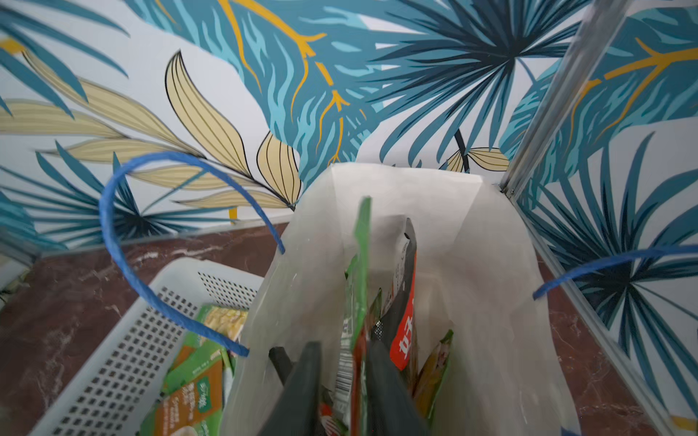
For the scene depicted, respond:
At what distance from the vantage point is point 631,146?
36.2 cm

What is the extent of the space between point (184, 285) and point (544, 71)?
724mm

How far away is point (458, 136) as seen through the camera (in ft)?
1.670

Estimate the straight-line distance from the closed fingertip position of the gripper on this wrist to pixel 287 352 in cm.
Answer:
16.9

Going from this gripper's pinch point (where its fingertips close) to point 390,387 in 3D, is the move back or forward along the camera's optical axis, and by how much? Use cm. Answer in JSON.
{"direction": "back", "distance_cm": 2.6}

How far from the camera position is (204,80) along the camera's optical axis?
386 mm

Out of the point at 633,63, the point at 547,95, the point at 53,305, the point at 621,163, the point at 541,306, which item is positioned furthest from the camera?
the point at 53,305

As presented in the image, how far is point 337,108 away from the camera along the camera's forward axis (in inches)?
17.42

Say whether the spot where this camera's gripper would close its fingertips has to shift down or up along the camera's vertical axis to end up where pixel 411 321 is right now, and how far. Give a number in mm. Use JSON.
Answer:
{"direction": "down", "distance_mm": 38}

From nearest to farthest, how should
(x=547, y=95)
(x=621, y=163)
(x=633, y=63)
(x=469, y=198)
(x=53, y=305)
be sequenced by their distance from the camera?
(x=469, y=198) → (x=633, y=63) → (x=621, y=163) → (x=547, y=95) → (x=53, y=305)

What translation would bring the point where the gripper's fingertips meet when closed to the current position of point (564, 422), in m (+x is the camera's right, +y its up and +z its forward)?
(0.118, -0.053, 0.036)

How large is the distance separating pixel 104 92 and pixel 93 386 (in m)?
0.398

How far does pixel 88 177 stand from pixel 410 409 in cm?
67.7

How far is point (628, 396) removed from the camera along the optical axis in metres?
0.342

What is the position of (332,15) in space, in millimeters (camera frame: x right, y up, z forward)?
(-14, 263, 348)

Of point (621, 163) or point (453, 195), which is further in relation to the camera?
point (621, 163)

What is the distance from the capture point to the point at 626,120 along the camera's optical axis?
14.34 inches

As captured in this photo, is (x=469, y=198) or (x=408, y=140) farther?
(x=408, y=140)

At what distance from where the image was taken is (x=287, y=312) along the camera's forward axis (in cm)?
23.5

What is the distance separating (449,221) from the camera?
0.290 m

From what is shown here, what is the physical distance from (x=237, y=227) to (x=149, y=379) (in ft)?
0.996

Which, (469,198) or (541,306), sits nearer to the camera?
(541,306)

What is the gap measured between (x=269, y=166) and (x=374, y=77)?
260 mm

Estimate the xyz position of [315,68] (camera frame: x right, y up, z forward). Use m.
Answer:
(-0.045, 0.218, 0.393)

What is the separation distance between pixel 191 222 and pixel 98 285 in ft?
0.695

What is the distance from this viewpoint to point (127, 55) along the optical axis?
0.353 m

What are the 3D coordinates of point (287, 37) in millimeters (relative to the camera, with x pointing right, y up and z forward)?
(-81, 242, 360)
